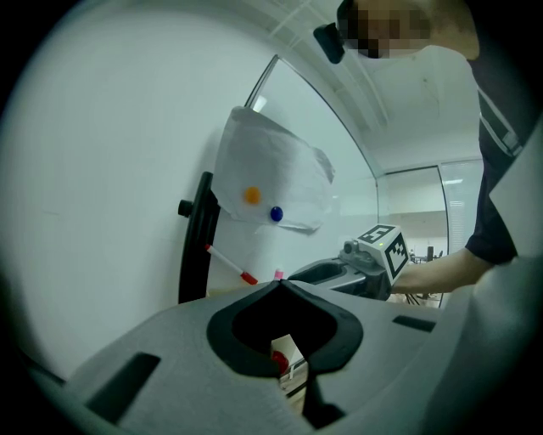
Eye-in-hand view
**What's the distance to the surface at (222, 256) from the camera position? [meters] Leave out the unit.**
0.184

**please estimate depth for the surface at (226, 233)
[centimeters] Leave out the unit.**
19.6

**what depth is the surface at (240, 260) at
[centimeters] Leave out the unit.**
20.9

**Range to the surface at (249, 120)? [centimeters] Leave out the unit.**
20.9

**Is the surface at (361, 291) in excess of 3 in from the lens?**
yes

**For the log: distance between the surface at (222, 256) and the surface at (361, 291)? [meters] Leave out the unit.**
0.209

